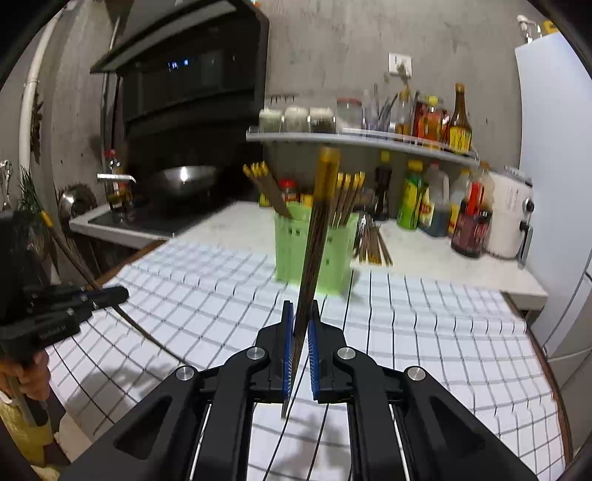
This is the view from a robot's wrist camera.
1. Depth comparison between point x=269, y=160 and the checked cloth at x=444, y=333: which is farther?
point x=269, y=160
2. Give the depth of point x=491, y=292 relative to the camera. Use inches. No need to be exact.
16
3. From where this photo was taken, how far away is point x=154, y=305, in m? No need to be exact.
0.34
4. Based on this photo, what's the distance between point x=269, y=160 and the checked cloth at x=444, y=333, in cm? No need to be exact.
83
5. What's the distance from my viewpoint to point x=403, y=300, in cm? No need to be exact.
39
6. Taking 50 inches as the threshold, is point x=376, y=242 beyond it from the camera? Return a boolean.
False
